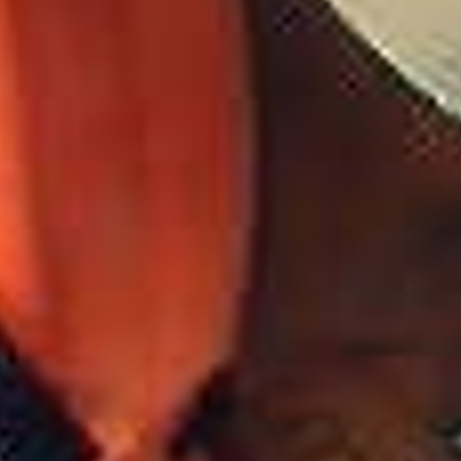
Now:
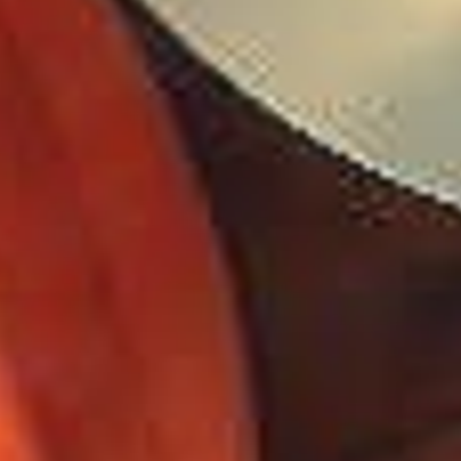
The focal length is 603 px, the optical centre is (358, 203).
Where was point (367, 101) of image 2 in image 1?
[412, 10]
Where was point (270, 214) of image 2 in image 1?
[309, 105]
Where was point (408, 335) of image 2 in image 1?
[407, 254]
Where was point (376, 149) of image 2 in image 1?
[403, 50]
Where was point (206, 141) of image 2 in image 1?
[263, 16]
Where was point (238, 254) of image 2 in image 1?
[269, 136]
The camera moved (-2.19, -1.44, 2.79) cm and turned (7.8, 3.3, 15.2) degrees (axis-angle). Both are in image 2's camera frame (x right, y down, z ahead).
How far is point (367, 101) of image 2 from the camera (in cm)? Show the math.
Same point in image 1: (412, 10)
Lens distortion: too large to triangulate
Depth by eye ≈ 32.2 cm
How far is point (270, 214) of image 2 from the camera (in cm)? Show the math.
Same point in image 1: (309, 105)
Lens distortion: small
With the camera's turn undone = (309, 105) rotated by (-7.8, -3.3, -15.2) degrees = (262, 207)
Shift in x = 262 - 270 = -8 px, too small to triangulate
Depth by eye ≈ 111.3 cm
